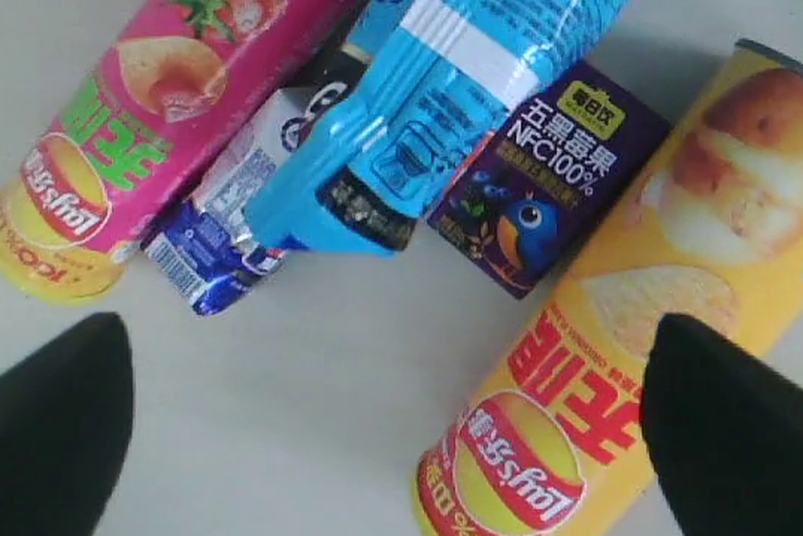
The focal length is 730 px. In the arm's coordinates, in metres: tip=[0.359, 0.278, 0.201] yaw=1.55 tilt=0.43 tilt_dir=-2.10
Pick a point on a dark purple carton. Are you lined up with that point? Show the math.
Dark purple carton: pixel (566, 154)
Where the gripper would land: (552, 189)
Gap right in the picture ≈ 0.004 m
Gap up in the picture ≈ 0.013 m
Picture right, in the arm's axes = (cos(yaw), sin(yaw)) = (cos(1.55), sin(1.55)) = (0.021, 1.000)
Picture up, in the arm's axes = (-sin(yaw), cos(yaw)) = (-1.000, 0.021)
Move = gap right × picture right + gap up × picture up = 0.004 × (0.021, 1.000) + 0.013 × (-1.000, 0.021) = (-0.013, 0.004) m
Goal = tip + move = (0.359, 0.278) + (-0.013, 0.004) = (0.346, 0.282) m
Length of the move = √((-0.013)² + 0.004²) = 0.014 m
Lined up (within 0.02 m)? 0.014 < 0.02, so yes
